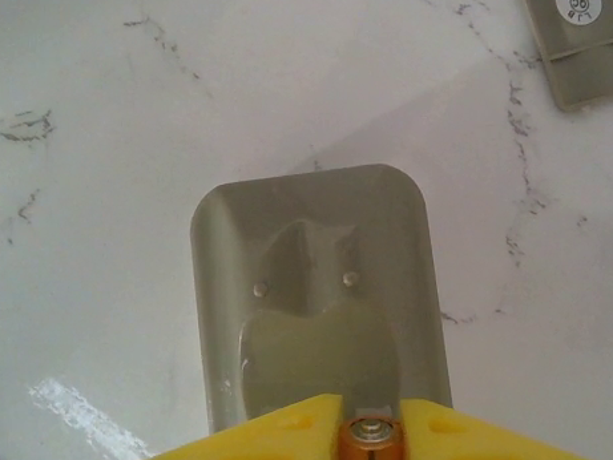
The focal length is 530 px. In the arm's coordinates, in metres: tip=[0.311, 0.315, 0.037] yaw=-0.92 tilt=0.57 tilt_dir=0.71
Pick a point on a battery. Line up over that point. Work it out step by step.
Battery: at (370, 442)
Spot straight below the gripper: (371, 423)
Gap right in the image ≈ -0.001 m
Gap up in the image ≈ -0.001 m
Image right, in the arm's axes = (cos(yaw), sin(yaw)) = (cos(-0.92), sin(-0.92)) = (0.606, -0.796)
Image up, in the arm's axes = (-sin(yaw), cos(yaw)) = (0.796, 0.606)
Move = gap right · image right + gap up · image up = -0.001 · (0.606, -0.796) + (-0.001) · (0.796, 0.606) = (-0.001, 0.000) m
Goal = tip + move = (0.311, 0.315) + (-0.001, 0.000) = (0.310, 0.315) m
Distance to move = √((-0.001)² + 0.000²) = 0.001 m
Lined up already (within 0.02 m)? 0.001 < 0.02, so yes
